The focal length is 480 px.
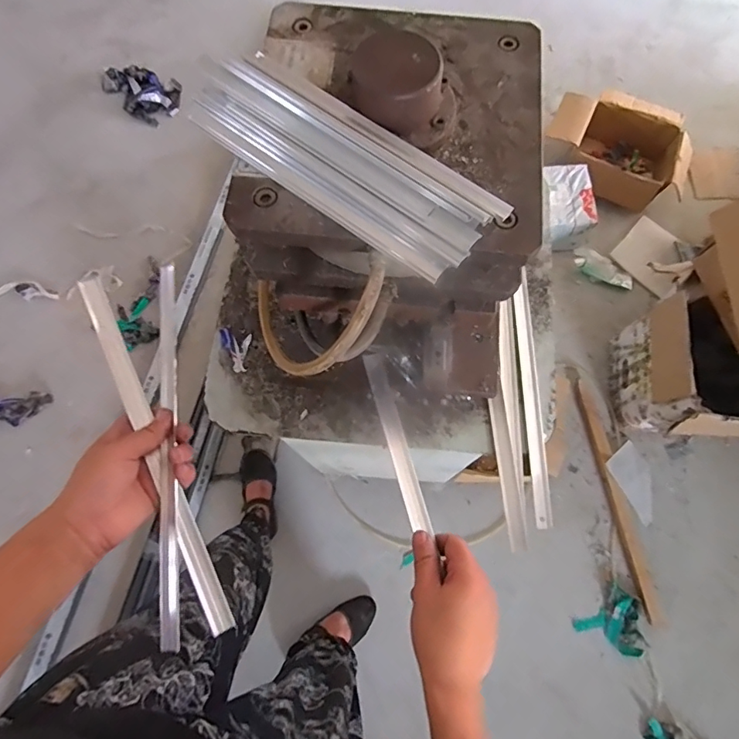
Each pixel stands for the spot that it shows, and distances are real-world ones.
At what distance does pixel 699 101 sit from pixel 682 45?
0.891 ft

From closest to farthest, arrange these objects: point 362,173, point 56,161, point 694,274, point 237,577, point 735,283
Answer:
1. point 362,173
2. point 237,577
3. point 735,283
4. point 694,274
5. point 56,161

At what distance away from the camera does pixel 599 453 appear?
1.398m

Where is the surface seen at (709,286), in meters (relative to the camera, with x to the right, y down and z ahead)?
(0.871, -0.213, 1.196)

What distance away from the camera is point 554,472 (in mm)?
1346

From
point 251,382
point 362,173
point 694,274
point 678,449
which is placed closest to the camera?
point 362,173

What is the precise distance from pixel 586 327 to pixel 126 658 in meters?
1.528

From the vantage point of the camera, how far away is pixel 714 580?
1.305 meters

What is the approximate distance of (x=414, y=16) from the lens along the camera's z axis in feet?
1.295

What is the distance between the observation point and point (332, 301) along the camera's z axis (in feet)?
1.404

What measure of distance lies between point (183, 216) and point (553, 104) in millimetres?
1406

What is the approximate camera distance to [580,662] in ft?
4.157

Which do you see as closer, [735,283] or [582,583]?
[735,283]

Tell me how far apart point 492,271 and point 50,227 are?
6.241 feet

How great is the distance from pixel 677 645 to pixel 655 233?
1.251 meters

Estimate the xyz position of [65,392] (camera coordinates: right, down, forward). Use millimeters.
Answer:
(-972, 72, 1603)

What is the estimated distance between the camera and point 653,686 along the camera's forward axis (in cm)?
123.9

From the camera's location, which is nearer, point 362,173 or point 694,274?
point 362,173

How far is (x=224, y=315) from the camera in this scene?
0.619 metres

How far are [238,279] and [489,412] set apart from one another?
0.359 meters

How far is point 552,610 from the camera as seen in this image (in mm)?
1309

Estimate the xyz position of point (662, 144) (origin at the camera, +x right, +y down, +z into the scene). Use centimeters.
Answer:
(100.7, -77.1, 160.2)

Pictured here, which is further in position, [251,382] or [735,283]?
[735,283]
